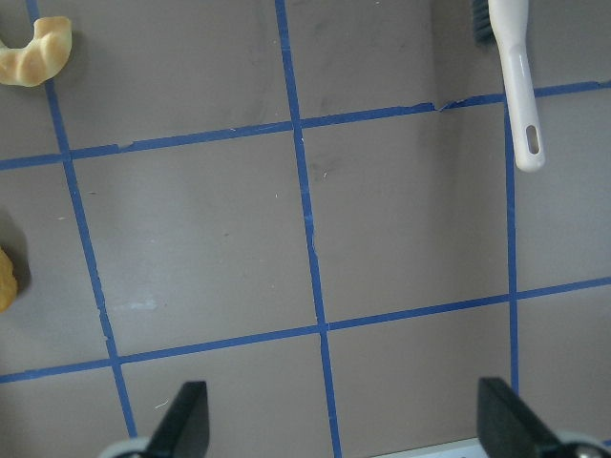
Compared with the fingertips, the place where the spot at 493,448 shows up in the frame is lower.
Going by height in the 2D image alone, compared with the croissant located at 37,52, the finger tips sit lower.
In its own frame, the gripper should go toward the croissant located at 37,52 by 26.9 cm to the left and 19.7 cm up.
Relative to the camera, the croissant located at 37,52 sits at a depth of 41.5 cm.
